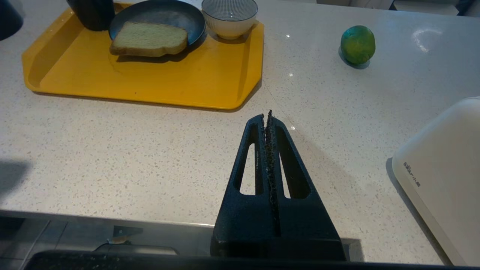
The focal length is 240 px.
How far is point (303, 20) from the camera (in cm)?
58.8
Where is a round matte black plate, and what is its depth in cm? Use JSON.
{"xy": [172, 12], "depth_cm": 54.9}
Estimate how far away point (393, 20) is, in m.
0.613
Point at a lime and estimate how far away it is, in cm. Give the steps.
Location: (357, 44)
Opposite edges: (357, 25), (357, 64)
Size in pixels = 64 − 25 = 39 px
Physical size ≈ 7.6 cm
Distance from the camera = focal length × physical size / size in pixels = 240 × 7.6 / 39 = 46.8 cm
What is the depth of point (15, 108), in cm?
39.4
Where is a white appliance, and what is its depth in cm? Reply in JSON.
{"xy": [435, 162], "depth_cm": 27.6}
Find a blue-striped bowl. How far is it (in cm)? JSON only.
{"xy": [229, 14], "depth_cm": 53.6}
